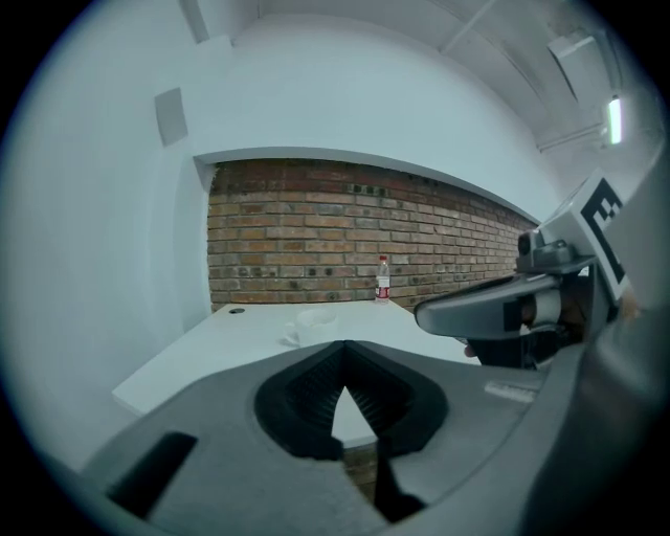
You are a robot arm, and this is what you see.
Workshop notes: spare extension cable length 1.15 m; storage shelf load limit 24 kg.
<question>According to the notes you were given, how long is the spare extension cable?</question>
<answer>The spare extension cable is 1.15 m long.</answer>
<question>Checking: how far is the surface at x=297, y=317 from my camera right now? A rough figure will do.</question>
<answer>373mm</answer>
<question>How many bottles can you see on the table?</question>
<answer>Just one bottle</answer>
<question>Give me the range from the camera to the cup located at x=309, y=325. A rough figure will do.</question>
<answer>325mm</answer>
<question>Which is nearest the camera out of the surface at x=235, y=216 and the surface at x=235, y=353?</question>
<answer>The surface at x=235, y=353</answer>
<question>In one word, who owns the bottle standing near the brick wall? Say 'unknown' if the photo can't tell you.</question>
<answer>Unknown</answer>
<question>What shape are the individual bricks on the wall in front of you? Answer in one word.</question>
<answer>Rectangular</answer>
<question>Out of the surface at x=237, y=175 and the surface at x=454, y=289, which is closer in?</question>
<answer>The surface at x=237, y=175</answer>
